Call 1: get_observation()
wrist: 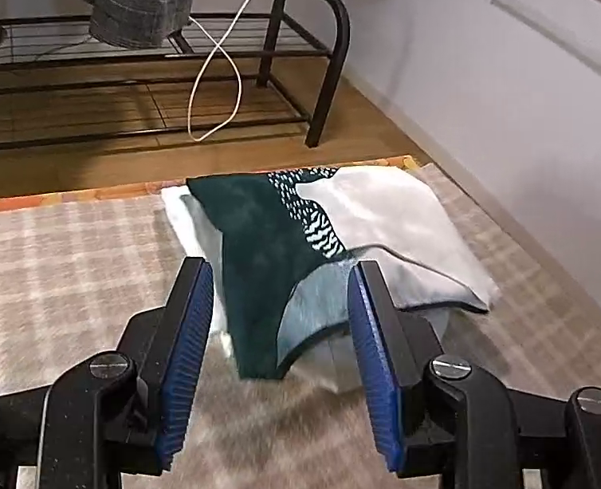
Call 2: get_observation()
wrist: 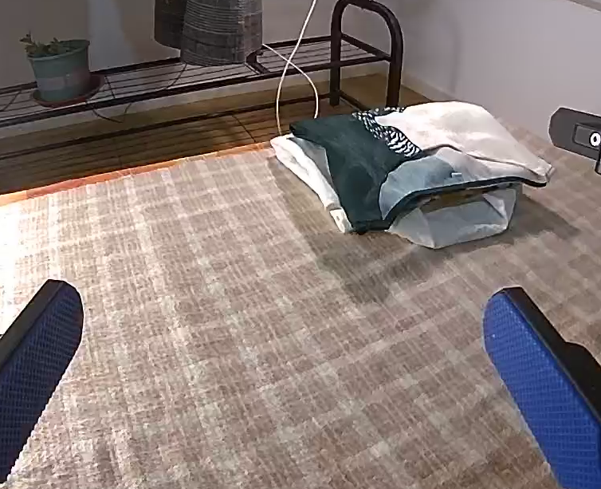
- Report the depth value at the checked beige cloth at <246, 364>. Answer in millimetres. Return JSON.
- {"value_mm": 363}
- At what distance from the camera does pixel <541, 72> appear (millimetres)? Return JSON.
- {"value_mm": 1170}
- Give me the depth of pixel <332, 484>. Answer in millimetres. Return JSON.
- {"value_mm": 288}
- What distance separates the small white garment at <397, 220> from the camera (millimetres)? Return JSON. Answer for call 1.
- {"value_mm": 499}
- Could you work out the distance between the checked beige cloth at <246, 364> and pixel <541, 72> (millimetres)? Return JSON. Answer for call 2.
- {"value_mm": 1201}
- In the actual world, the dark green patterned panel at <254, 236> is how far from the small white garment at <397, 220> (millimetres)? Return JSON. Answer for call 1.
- {"value_mm": 160}
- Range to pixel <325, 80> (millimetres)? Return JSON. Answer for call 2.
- {"value_mm": 1647}
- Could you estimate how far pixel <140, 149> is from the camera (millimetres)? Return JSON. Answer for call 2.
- {"value_mm": 1214}
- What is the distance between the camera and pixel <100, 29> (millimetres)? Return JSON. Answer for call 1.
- {"value_mm": 700}
